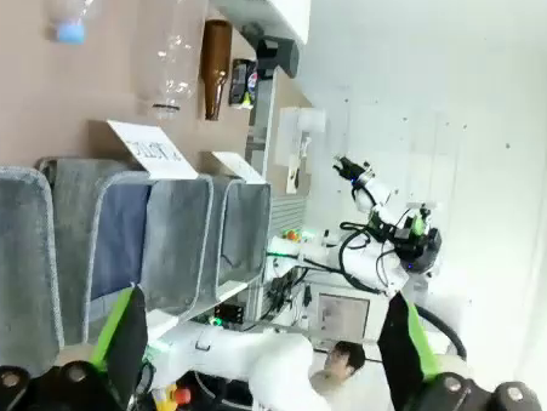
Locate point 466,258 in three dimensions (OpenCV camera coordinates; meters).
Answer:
(1.534, 0.423, 3.254)

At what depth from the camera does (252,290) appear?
204.6 centimetres

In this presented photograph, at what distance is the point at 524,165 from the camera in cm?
310.0

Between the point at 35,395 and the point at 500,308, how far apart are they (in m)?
3.715

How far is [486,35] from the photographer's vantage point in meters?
2.951

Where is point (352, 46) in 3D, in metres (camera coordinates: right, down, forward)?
(0.660, -1.287, 3.400)

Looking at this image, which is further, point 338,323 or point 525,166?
point 525,166

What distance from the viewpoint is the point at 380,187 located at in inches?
82.76

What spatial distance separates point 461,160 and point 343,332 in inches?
63.77

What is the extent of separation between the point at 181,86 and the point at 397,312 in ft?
2.220

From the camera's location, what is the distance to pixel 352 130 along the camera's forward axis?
3.424m

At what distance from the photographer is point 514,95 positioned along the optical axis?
309.4cm

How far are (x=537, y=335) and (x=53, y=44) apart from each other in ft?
11.870

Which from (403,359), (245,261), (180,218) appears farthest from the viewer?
(245,261)

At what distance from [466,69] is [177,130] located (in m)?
3.127

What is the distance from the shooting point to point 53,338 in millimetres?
359

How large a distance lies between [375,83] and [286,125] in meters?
1.582

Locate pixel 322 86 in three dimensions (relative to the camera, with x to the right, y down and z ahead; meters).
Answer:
(0.404, -0.961, 3.478)

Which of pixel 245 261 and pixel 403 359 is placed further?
pixel 245 261

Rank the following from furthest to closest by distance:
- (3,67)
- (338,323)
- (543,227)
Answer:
(543,227), (338,323), (3,67)

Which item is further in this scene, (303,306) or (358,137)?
(358,137)

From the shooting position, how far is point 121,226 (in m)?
0.597

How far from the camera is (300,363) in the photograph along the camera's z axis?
3.022 ft
